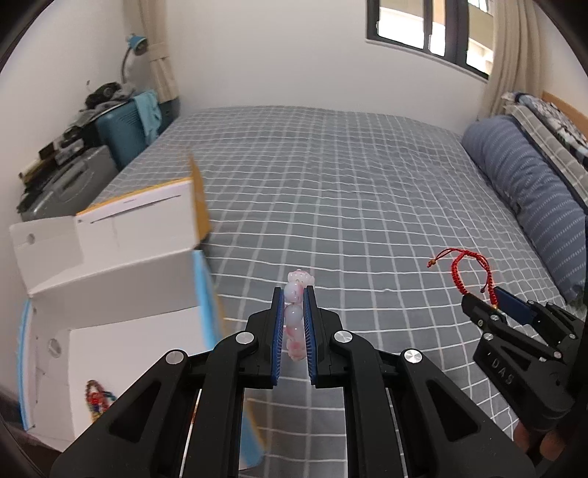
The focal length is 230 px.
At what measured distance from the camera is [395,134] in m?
0.806

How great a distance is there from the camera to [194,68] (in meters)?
0.833

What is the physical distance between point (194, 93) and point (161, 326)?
1.181m

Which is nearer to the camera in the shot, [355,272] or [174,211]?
[355,272]

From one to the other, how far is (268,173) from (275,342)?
1.949 ft

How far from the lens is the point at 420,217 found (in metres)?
0.489

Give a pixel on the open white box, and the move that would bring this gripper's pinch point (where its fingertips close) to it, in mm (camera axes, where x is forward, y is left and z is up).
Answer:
[121,331], offset (136, 275, -112)

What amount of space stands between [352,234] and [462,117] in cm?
109.6

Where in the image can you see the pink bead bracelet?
(294, 320)

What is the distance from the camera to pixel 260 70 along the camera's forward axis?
852 mm

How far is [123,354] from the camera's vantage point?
0.794 feet

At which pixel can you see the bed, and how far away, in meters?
(330, 184), 0.579 meters

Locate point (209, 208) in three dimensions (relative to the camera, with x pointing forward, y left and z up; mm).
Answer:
(504, 195, 77)

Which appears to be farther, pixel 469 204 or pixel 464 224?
pixel 469 204

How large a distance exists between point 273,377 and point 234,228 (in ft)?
1.353

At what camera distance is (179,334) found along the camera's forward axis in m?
0.281

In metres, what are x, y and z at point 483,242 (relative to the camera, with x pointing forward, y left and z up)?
(0.420, -0.483, -0.004)

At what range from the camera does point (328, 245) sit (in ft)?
1.369

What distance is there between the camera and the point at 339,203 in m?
0.520
